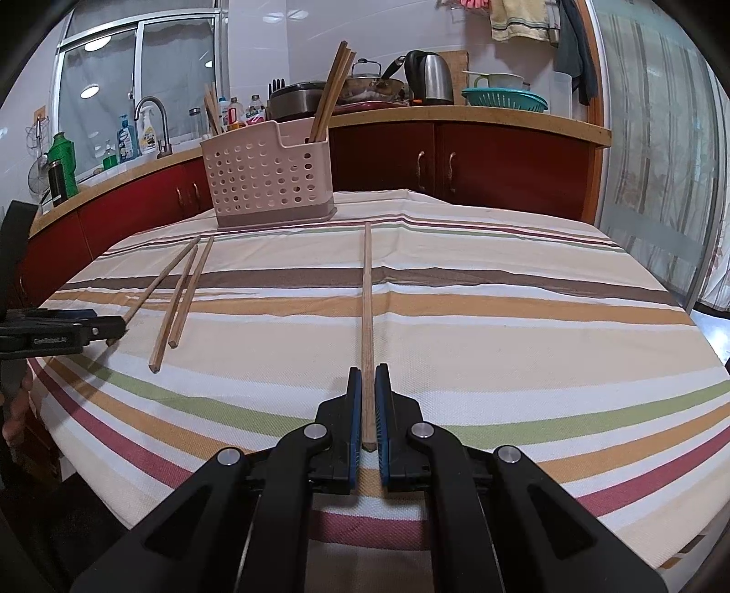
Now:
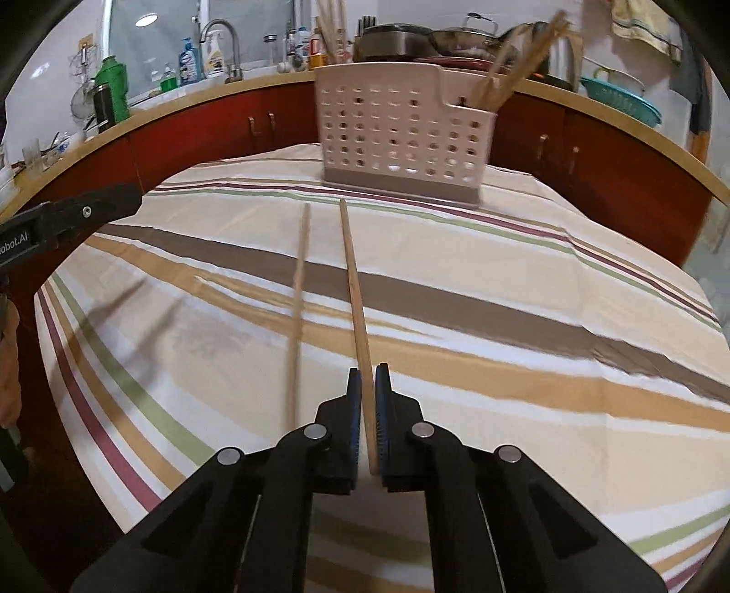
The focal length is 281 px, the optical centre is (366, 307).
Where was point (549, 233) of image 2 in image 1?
[386, 219]
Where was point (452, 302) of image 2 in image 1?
[273, 274]
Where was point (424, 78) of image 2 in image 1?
[266, 132]
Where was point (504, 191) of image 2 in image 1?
[361, 203]
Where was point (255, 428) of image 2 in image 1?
[139, 355]
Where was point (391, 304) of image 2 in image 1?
[232, 283]
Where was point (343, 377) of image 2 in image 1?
[190, 322]
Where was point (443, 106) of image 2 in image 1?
[282, 149]
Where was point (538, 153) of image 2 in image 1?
[418, 170]
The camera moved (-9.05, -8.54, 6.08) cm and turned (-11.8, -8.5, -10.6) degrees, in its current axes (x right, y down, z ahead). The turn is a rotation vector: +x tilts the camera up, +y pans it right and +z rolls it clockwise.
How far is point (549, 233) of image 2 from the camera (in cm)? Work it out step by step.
In image 1: (386, 219)
Lens distortion: too large to triangulate
Depth by eye ≈ 23.2 cm
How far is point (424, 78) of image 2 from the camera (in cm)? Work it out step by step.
In image 1: (266, 132)
Lens distortion: too large to triangulate
Depth by eye ≈ 18.4 cm
